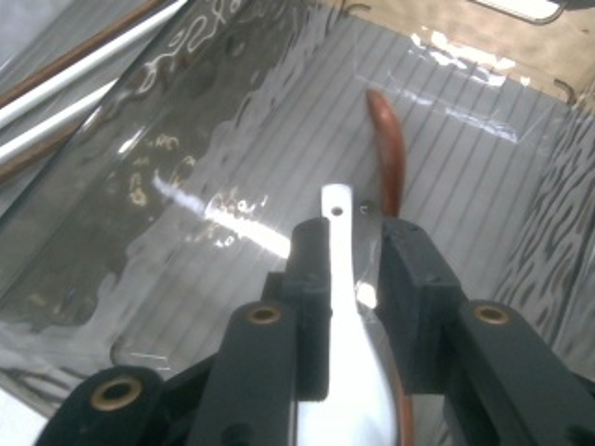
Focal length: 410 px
### What is the true 3D distance from the spot at pixel (84, 350) to the spot at pixel (127, 80)?
[A] 29cm [B] 12cm [C] 18cm
B

### Is the spot at pixel (69, 207) or is the spot at pixel (304, 134) the farther one from the camera?
[A] the spot at pixel (69, 207) [B] the spot at pixel (304, 134)
B

### Tell me how far into the scene the spot at pixel (142, 207) sits, measured from the camera.
[A] 38cm [B] 19cm [C] 9cm [D] 5cm
B

### So how far away from us is the spot at pixel (19, 164) in this picture?
[A] 23cm [B] 7cm [C] 13cm
A

### Let me check the distance from the spot at pixel (142, 207) to the spot at pixel (19, 164).
[A] 18cm [B] 31cm [C] 10cm [D] 55cm
C

